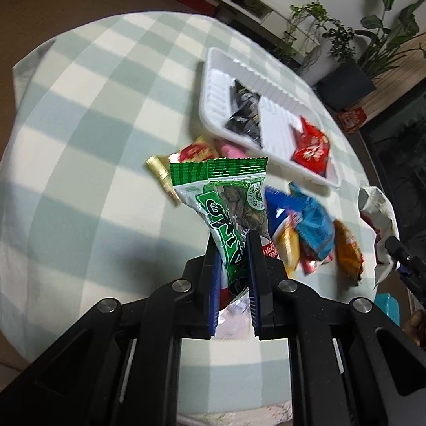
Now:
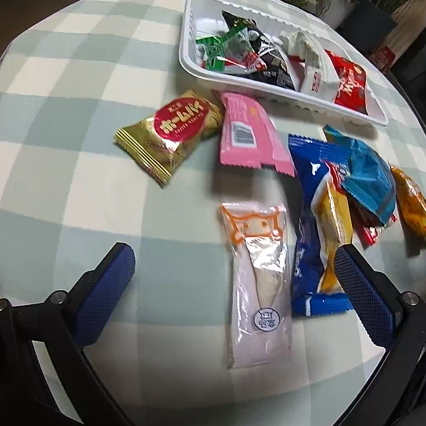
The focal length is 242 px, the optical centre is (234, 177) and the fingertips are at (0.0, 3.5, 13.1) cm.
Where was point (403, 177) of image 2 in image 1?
[343, 228]
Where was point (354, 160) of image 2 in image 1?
[307, 211]
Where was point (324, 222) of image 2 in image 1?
[279, 249]
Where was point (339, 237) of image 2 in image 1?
[289, 261]
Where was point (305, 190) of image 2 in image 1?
[269, 226]
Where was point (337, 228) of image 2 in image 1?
[288, 255]
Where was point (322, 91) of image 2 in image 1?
[293, 154]
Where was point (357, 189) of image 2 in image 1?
[305, 232]
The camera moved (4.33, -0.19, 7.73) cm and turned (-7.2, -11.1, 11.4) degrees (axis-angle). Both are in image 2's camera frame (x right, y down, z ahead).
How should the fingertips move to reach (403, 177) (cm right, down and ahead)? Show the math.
Same point in image 1: (343, 228)
Lens distortion: too large to triangulate
Depth by eye ≈ 25.7 cm
Right of the camera ≈ 21.7 cm
Down from the camera ≈ 0.0 cm
From the fingertips = (right, down, depth) − fingertips = (21.7, 0.0, 25.7) − (0.0, 3.5, 13.1) = (21.7, -3.5, 12.6) cm
Would the fingertips close on that exact spot? no
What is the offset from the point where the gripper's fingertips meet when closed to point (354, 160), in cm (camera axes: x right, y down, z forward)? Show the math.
Same point in image 1: (307, 211)
Lens distortion: too large to triangulate
Depth by eye ≈ 19.8 cm
Right of the camera ≈ 10.8 cm
Down from the camera ≈ -1.5 cm
From the fingertips = (right, down, depth) − fingertips = (10.8, -1.5, 19.8) − (0.0, 3.5, 13.1) = (10.8, -5.0, 6.7) cm
Would the fingertips close on that exact spot? no
